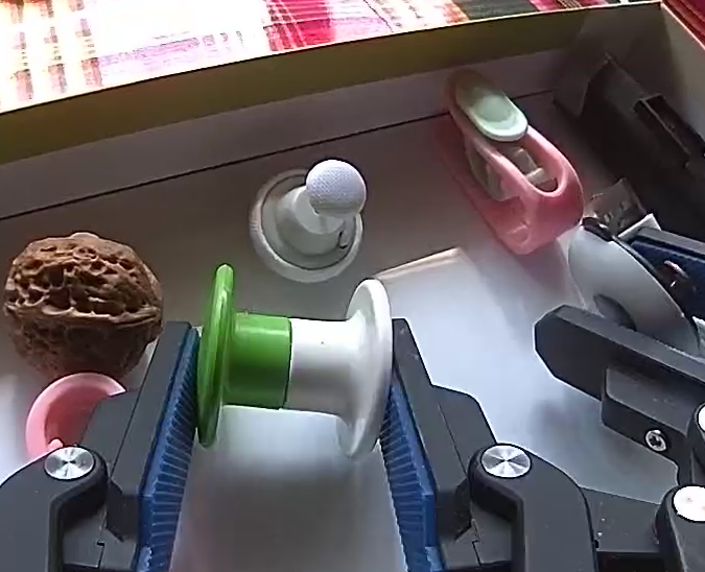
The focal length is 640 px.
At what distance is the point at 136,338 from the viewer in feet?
0.385

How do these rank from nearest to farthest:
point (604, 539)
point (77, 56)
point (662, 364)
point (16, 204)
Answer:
point (604, 539) < point (662, 364) < point (16, 204) < point (77, 56)

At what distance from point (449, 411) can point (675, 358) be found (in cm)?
5.0

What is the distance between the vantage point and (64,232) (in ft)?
0.467

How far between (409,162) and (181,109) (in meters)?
0.065

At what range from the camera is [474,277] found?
0.524 ft

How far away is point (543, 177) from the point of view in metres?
0.157

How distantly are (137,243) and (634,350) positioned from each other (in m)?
0.112

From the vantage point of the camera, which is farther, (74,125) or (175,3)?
(175,3)

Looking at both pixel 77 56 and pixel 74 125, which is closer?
pixel 74 125

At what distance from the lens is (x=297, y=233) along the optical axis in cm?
13.6

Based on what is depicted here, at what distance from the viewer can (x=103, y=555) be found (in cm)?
7.1

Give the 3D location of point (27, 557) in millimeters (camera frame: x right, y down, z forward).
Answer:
(-36, 33, 63)

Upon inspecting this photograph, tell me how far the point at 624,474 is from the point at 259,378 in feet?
0.305

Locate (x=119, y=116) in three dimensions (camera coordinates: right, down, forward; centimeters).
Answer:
(-5.1, -3.6, 13.0)

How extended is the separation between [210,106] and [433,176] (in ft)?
0.210

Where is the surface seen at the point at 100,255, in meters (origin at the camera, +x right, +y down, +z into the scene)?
(-0.046, -0.005, 0.113)

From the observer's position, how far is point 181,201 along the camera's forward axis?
0.152 m

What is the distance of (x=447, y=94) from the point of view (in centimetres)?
16.2

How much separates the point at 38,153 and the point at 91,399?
5.7 cm

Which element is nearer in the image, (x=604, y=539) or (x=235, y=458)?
(x=604, y=539)

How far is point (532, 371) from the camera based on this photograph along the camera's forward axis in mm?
151

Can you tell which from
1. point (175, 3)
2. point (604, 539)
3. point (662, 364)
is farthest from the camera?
point (175, 3)
